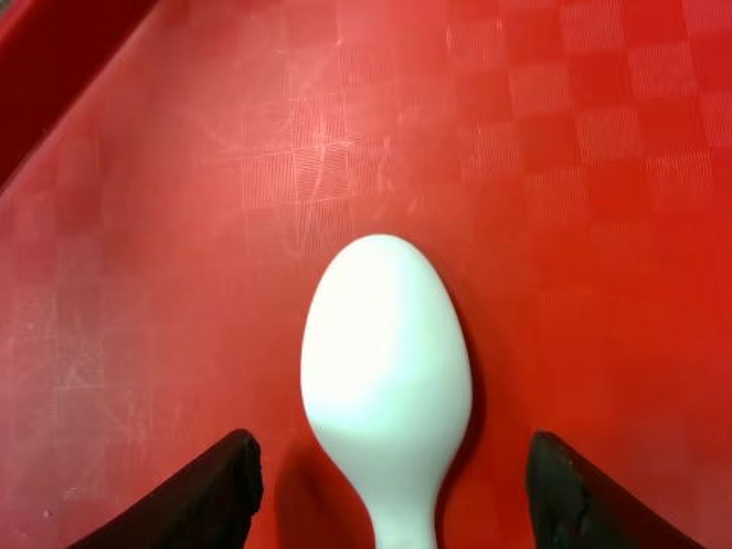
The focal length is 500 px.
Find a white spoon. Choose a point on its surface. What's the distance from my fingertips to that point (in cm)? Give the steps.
Where the fingertips would meet: at (390, 455), depth ~ 9.5 cm
White spoon: at (385, 353), depth ~ 9.4 cm
Forward = object depth - fingertip depth = 9.4 - 9.5 = -0.1 cm
Right of the fingertips ~ -0.1 cm
Down from the fingertips ~ -2.0 cm
Distance = sqrt(forward**2 + right**2 + down**2) = sqrt((-0.1)**2 + (-0.1)**2 + (-2.0)**2) = 2.0 cm
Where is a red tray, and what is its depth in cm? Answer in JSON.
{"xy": [615, 150], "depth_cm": 10.6}
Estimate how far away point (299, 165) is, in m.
0.116
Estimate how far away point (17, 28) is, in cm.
11.3
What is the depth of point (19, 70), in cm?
11.7
